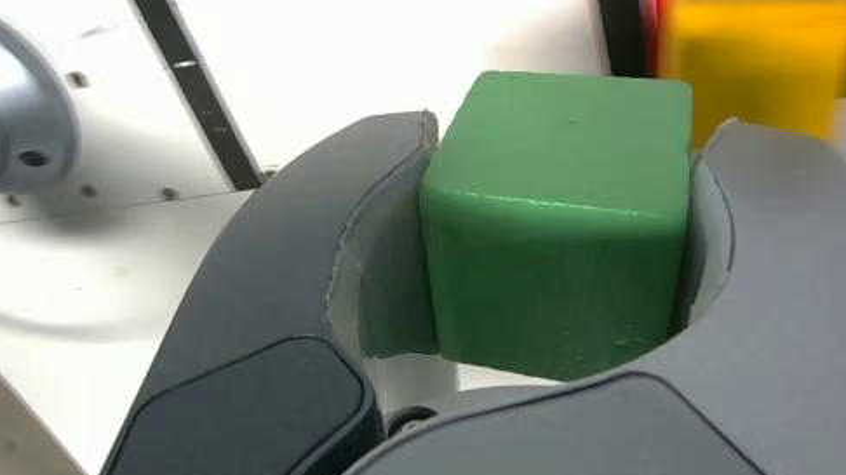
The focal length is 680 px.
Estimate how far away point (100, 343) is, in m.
0.445
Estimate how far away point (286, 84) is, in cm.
29.6
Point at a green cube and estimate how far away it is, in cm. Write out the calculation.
Pixel: (557, 225)
Endpoints: (422, 219), (686, 234)
Size in the image = √((686 - 422)² + (234 - 219)²) = 264 px
Actual size ≈ 3.7 cm
Distance from the camera = focal length · actual size / size in the image = 680 · 3.7 / 264 = 9.5 cm
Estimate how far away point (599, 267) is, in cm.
9.8
